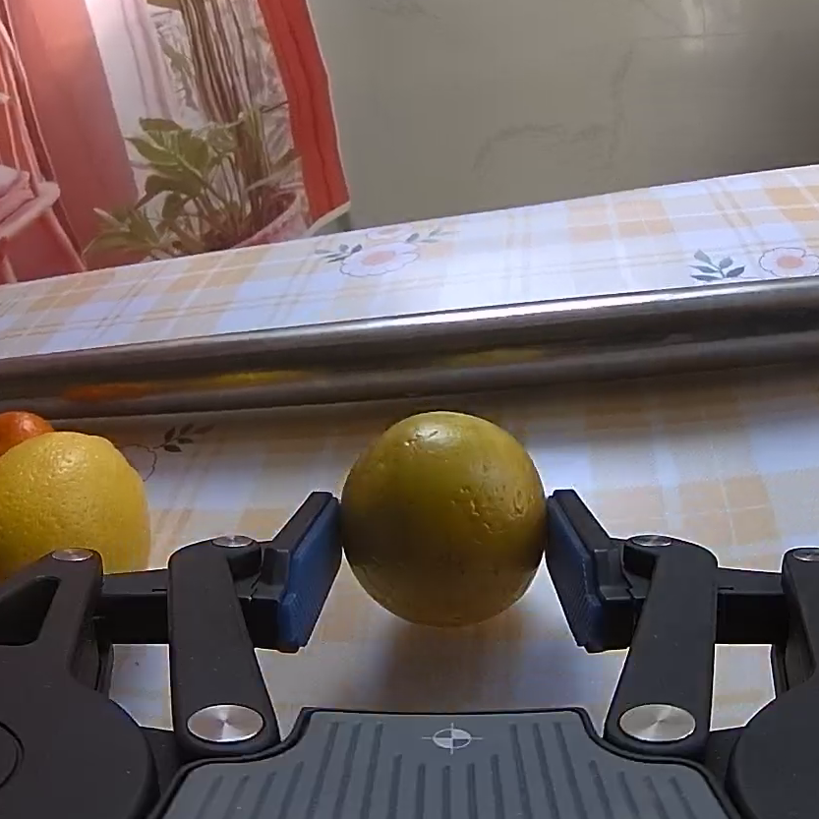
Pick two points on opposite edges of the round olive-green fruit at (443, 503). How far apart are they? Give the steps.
Actual size ≈ 4.0 cm
Opposite edges: (443, 412), (443, 627)
Size in the image = 627 − 412 = 215 px
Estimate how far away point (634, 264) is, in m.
0.304
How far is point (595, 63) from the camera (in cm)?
122.0
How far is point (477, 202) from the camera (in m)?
1.369
